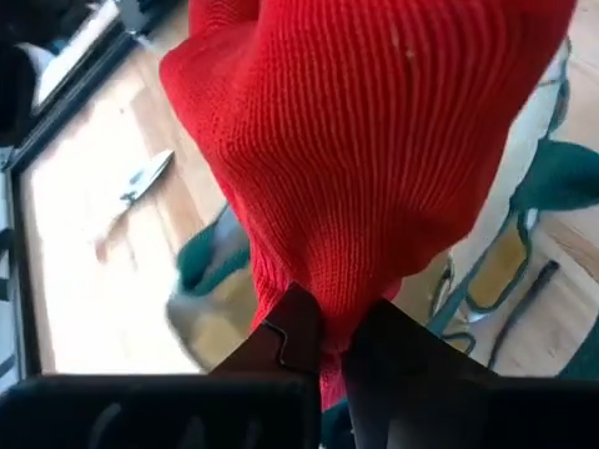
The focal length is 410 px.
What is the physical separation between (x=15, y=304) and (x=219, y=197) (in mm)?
340

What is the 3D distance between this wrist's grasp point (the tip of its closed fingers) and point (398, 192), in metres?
0.042

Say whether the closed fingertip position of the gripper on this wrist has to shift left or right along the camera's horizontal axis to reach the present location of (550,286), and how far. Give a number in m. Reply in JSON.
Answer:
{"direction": "right", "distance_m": 0.148}

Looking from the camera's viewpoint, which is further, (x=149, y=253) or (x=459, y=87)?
(x=149, y=253)

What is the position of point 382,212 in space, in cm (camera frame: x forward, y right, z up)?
(8.1, 1.6, 0.2)

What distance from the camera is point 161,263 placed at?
0.437m

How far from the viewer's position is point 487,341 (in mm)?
259

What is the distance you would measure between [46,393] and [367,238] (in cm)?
6.1

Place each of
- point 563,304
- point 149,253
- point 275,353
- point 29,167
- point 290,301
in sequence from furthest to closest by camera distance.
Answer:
point 29,167, point 149,253, point 563,304, point 290,301, point 275,353

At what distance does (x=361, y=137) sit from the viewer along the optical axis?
7.3 cm

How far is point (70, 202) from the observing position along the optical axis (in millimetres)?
572

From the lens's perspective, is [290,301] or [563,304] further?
[563,304]

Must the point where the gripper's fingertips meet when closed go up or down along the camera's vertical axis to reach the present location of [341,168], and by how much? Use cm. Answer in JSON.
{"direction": "up", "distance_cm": 3.0}

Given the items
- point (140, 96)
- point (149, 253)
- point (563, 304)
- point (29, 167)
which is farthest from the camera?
point (29, 167)

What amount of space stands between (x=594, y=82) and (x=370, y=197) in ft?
0.947

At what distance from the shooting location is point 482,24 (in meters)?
0.064

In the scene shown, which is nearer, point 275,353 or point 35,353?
point 275,353

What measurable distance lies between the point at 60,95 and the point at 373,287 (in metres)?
0.761

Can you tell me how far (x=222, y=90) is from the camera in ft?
0.281

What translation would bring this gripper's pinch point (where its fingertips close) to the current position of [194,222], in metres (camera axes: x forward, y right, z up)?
(0.322, -0.121, 0.022)

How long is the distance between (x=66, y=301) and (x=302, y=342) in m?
0.529

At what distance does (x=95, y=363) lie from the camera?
0.438m

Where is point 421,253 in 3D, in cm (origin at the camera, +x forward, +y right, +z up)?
(8.9, 2.7, -0.6)

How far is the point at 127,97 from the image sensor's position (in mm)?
590

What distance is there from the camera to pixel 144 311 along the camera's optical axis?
42.7cm

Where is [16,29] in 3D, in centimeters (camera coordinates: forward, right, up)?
(14.0, -10.0, 6.9)

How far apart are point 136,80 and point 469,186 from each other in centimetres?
61.7
